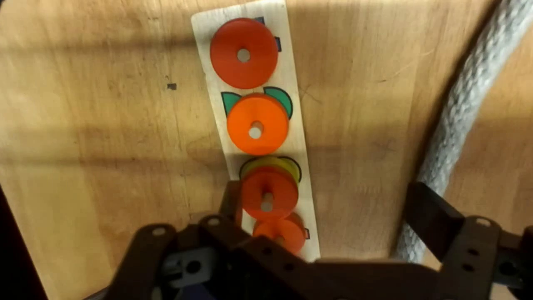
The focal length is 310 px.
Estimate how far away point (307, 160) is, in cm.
20.6
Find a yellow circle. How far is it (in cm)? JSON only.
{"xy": [293, 168], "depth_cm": 19.4}
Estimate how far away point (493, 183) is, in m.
0.201
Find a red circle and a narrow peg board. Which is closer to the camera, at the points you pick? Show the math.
Red circle: pixel (230, 63), depth ~ 16.3 cm
Narrow peg board: pixel (298, 139), depth ~ 19.7 cm
Depths: 16.3 < 19.7
Closer: red circle
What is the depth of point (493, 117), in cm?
18.6
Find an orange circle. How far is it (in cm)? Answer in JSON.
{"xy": [241, 133], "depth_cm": 17.8}
